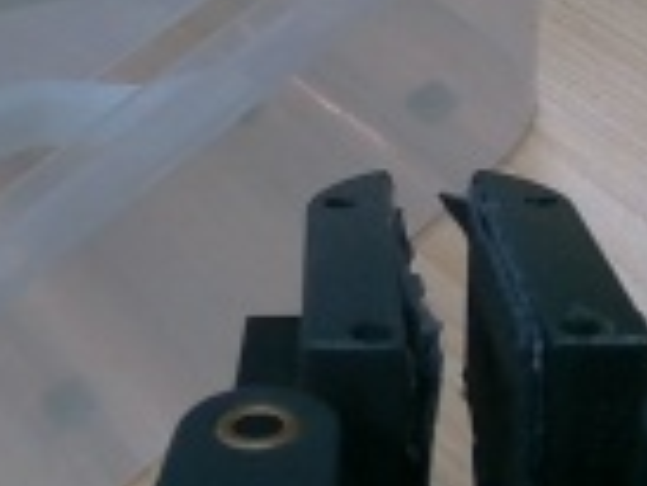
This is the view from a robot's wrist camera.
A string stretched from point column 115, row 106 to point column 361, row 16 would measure 45 mm.
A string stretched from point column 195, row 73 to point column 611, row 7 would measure 163 mm.
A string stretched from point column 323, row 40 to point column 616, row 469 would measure 109 mm.
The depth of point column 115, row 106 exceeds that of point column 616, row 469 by 76 mm.
